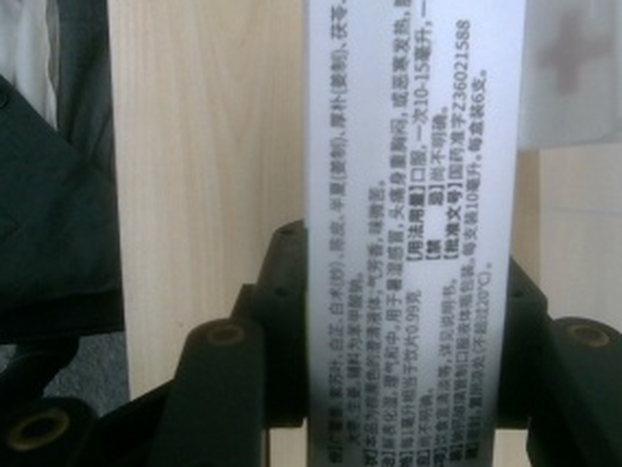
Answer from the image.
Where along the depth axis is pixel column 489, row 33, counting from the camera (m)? 0.061
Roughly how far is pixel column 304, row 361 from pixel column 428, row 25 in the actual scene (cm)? 5.4
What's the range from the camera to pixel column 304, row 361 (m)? 0.080
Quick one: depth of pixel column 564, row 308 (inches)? 9.9
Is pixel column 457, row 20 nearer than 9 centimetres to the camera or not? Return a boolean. True
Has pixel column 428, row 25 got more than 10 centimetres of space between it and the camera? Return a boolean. False
